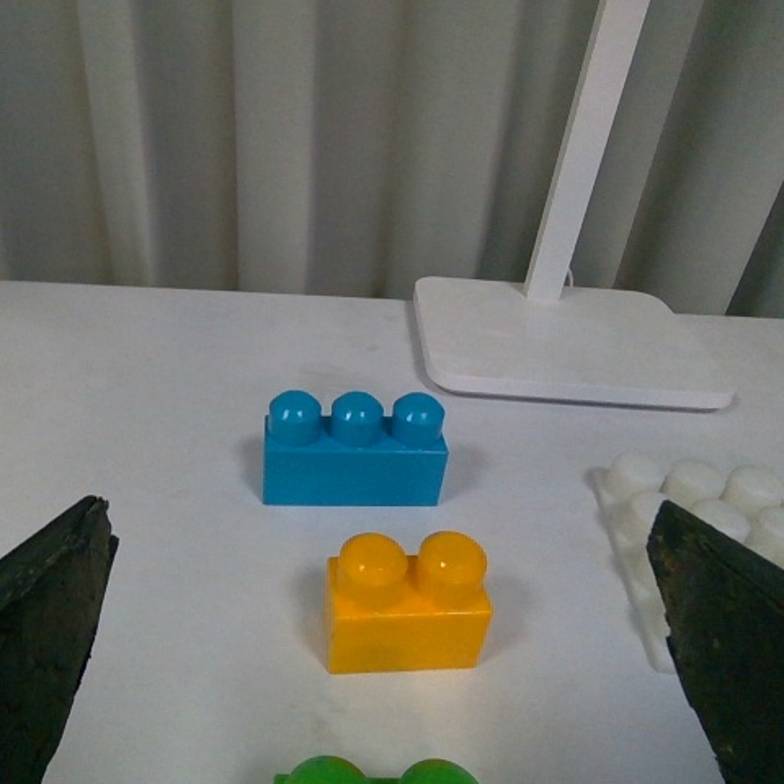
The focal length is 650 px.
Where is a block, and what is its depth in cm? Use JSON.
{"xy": [355, 456], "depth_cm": 32.9}
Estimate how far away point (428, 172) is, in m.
0.568
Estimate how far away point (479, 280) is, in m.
0.615
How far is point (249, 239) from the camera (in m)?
0.605
